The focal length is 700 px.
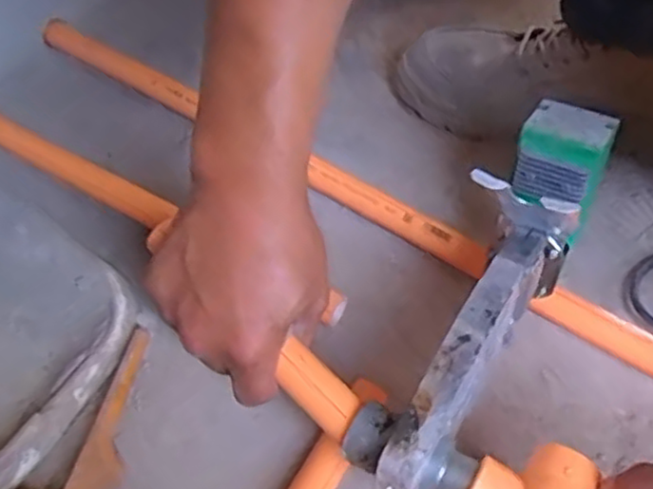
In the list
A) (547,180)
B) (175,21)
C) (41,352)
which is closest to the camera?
(547,180)

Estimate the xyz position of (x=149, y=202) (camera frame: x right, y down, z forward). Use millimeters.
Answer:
(-147, -35, 580)

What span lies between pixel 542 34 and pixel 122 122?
378 mm

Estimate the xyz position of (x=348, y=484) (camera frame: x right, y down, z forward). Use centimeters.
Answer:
(1.4, 15.8, 46.0)

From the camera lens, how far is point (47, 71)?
0.685m

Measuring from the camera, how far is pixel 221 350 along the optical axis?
14.09 inches

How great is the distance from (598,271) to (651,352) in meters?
0.077

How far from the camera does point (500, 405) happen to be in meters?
0.481

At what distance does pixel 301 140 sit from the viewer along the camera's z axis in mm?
356

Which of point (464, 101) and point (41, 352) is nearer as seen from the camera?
point (41, 352)

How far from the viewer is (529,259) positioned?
0.441 m

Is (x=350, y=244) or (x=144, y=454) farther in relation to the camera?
(x=350, y=244)

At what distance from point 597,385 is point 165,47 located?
523 mm

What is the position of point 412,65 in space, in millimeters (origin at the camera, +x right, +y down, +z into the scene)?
(76, -160, 620)

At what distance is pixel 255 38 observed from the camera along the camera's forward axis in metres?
0.332

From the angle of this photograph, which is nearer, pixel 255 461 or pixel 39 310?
pixel 255 461

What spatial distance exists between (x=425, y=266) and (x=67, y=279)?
27.9 cm

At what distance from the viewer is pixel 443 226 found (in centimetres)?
53.3

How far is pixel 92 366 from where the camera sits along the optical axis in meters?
0.483

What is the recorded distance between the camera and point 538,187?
44.7 centimetres

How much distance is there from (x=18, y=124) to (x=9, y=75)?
0.092 meters

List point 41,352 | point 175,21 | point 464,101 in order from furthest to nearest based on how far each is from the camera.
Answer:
point 175,21 > point 464,101 > point 41,352
